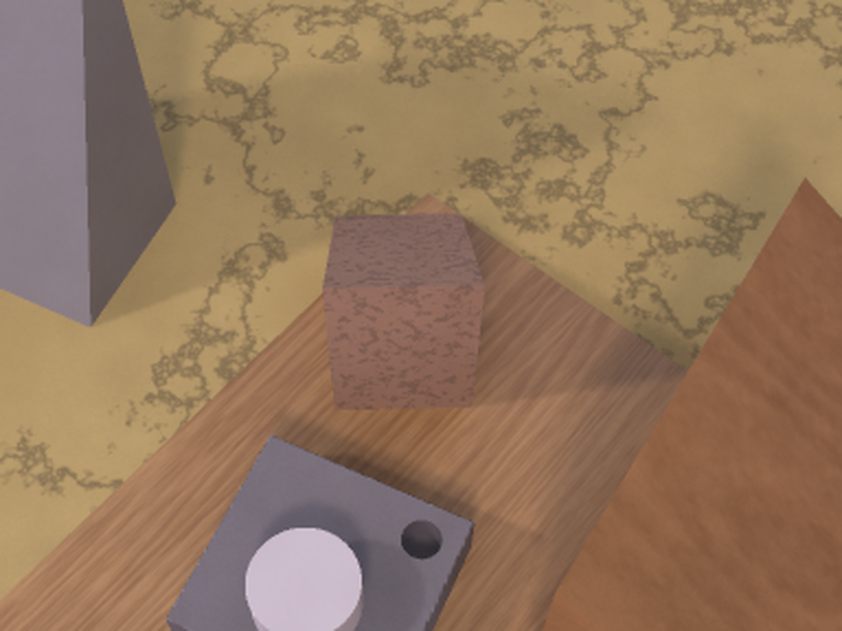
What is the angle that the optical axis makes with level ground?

approx. 59°

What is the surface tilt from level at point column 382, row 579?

approx. 0°

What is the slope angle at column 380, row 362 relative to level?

approx. 90°

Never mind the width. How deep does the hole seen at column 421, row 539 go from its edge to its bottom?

approx. 11mm

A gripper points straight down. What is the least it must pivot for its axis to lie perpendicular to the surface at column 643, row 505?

approx. 34°

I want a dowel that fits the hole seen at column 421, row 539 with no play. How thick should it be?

approx. 12mm

